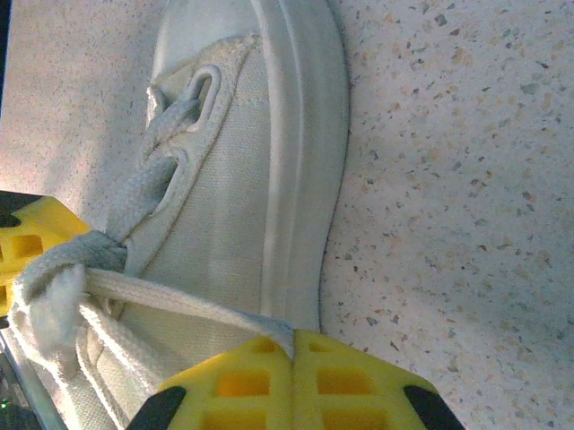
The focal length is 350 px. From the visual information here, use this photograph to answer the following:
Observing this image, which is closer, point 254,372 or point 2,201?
point 254,372

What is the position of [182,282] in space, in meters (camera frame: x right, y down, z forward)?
(-0.033, 0.020, 0.108)

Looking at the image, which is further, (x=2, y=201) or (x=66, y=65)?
(x=66, y=65)

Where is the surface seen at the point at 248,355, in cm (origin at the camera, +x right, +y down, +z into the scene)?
(-0.9, 3.0, 7.6)

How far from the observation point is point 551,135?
10.3 cm

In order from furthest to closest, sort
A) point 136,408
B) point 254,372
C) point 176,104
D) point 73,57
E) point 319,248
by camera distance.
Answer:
point 73,57
point 319,248
point 176,104
point 136,408
point 254,372

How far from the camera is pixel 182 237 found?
0.110m

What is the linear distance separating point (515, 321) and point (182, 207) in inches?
4.32

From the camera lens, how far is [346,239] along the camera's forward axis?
0.476 feet

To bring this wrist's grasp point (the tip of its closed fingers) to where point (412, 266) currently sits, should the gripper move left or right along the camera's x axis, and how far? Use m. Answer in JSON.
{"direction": "right", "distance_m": 0.044}

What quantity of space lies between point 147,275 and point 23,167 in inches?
17.42

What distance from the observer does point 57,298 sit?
103mm

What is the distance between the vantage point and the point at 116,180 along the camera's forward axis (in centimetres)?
27.6

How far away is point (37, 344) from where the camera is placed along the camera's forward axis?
0.107 metres

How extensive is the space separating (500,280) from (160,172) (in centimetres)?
11.5

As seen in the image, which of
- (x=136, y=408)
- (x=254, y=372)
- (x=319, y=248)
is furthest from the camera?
(x=319, y=248)

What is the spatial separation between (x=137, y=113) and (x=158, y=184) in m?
0.170

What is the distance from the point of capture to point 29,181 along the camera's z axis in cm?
41.7

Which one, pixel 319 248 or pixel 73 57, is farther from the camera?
pixel 73 57

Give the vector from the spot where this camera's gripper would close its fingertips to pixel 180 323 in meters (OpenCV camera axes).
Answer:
(-0.033, -0.003, 0.011)

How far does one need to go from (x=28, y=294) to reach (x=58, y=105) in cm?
33.6

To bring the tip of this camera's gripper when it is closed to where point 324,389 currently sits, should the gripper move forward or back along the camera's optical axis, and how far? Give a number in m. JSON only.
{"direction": "back", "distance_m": 0.022}

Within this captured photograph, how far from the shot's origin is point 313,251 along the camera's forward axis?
0.140 metres

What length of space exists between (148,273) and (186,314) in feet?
0.067

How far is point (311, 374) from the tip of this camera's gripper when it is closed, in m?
0.026

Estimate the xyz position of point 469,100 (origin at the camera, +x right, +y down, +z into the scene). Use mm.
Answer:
(61, -40, 117)

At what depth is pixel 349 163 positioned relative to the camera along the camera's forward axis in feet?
0.476
